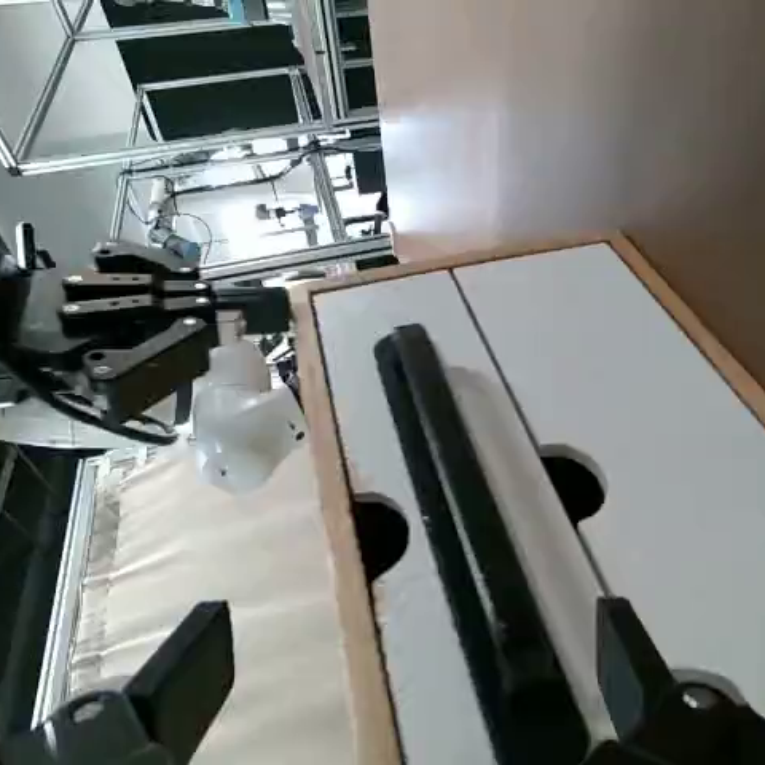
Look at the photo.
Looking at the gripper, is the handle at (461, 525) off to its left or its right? right
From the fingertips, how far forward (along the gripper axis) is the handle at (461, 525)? 2.5 inches
